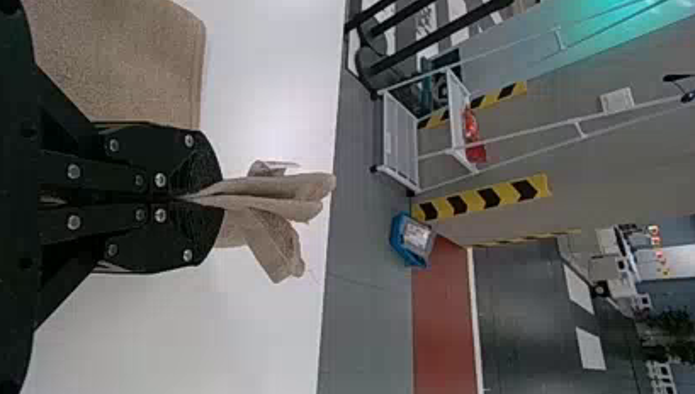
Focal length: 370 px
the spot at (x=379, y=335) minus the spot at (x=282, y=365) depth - 1.47 m
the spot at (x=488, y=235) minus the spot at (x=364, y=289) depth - 0.68 m
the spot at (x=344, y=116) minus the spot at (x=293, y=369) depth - 1.65 m
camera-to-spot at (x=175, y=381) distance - 0.31 m
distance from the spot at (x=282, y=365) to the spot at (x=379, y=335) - 1.57 m
